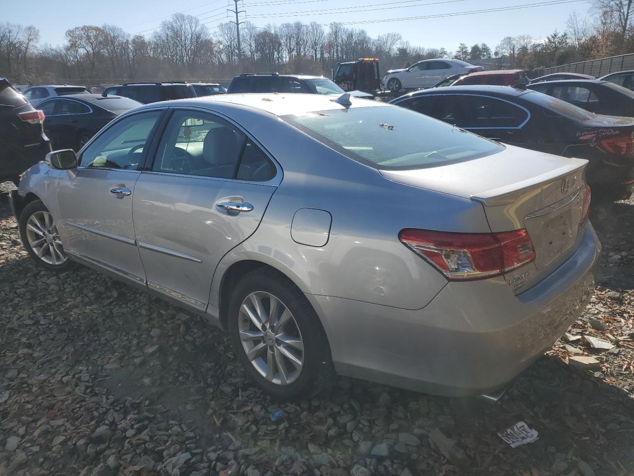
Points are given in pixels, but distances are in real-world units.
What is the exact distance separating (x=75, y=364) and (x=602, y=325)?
3635 mm

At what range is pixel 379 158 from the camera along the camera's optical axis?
2498 mm

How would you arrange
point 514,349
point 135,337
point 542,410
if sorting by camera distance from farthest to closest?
point 135,337 > point 542,410 > point 514,349

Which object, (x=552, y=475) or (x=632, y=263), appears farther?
(x=632, y=263)

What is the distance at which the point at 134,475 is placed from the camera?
2229 millimetres

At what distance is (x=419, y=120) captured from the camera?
3.35 meters

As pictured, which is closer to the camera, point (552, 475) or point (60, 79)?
point (552, 475)

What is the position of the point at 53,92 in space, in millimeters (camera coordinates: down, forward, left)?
(-4263, 14031, 7760)

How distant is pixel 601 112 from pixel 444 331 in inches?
368

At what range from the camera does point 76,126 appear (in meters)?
11.4

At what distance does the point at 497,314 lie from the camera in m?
1.96

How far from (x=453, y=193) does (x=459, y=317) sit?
20.4 inches

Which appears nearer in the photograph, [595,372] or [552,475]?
[552,475]

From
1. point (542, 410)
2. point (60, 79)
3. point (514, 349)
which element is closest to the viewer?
point (514, 349)

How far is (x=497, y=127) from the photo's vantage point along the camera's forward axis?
5.95 metres

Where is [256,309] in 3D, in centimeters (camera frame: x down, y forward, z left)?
(39, 264, 34)

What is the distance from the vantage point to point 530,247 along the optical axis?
2121mm

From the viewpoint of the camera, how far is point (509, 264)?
202cm

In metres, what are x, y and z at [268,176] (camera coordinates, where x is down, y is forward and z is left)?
(-0.33, 2.57, 0.26)

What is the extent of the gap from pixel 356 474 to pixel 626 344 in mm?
2168

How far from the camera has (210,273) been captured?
9.18ft

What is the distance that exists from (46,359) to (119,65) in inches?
3249

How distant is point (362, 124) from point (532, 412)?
75.2 inches
